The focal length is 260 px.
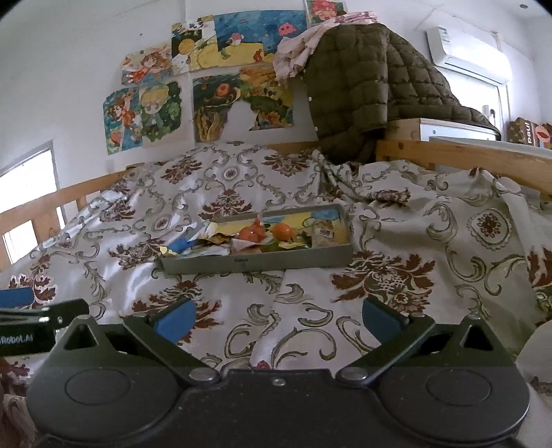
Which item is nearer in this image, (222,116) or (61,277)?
(61,277)

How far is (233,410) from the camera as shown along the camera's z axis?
4.4 centimetres

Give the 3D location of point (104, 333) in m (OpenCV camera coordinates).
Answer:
(-0.058, 0.032, 0.067)

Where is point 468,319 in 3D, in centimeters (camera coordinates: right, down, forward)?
(6.7, 2.9, 7.0)

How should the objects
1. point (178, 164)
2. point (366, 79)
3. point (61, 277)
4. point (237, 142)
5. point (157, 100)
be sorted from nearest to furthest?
point (61, 277) < point (366, 79) < point (178, 164) < point (237, 142) < point (157, 100)

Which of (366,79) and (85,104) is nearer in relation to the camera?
(366,79)

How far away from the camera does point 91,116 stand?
112.2 centimetres

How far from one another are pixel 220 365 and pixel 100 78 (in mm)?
1687

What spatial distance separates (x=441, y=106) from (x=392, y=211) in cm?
58.9

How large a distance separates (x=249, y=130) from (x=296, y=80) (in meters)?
0.384

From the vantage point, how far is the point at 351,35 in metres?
0.753

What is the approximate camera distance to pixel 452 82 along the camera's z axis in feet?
4.048

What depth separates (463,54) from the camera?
1.017 m

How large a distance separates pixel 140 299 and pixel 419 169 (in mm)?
668

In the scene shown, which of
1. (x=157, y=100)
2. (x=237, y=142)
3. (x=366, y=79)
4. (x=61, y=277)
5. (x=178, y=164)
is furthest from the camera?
(x=157, y=100)

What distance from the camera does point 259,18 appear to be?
3.433ft

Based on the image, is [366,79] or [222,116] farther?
[222,116]

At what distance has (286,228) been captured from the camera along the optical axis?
0.460 metres

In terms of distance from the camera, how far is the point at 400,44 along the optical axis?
0.782m

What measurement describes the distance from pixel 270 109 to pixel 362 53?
630mm

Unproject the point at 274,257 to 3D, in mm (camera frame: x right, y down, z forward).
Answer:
(-7, 32, 422)

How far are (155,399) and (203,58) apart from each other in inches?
59.52

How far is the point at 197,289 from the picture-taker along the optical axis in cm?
41.3
